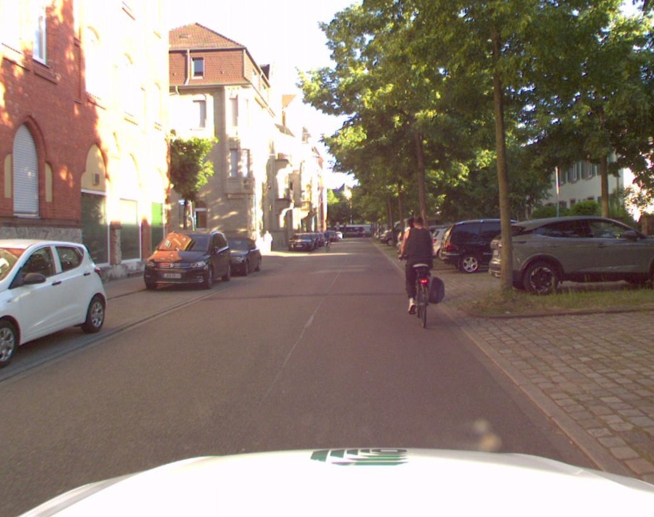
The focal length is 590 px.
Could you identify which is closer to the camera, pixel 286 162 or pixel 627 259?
pixel 627 259

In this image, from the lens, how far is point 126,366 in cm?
702

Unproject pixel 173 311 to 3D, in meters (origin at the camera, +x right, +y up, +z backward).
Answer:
(-3.05, -1.03, -11.95)

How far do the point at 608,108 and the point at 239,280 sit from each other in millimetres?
13395

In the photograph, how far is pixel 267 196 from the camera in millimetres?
48431

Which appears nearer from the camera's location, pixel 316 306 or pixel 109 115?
pixel 316 306

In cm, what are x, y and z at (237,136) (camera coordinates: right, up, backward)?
(-626, 845, -4109)

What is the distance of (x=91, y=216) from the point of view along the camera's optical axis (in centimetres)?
6270

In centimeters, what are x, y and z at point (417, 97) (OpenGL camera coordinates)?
(190, 336, -1218)

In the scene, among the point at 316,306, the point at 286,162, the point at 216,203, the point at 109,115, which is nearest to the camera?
the point at 316,306

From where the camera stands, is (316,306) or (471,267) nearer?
(316,306)

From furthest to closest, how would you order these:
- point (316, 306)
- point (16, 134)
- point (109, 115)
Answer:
1. point (109, 115)
2. point (16, 134)
3. point (316, 306)

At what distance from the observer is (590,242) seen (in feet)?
39.5

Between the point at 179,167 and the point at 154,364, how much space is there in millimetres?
24120

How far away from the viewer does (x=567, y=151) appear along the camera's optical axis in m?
19.1

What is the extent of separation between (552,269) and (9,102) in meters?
12.4

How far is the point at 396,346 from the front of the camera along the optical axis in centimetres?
752

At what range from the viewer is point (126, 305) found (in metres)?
13.1

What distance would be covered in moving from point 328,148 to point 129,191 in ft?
25.9

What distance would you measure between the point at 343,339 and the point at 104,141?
1359 cm

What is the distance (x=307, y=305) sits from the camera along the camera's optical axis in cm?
1185

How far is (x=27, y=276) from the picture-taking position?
780 centimetres

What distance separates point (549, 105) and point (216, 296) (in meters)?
13.5
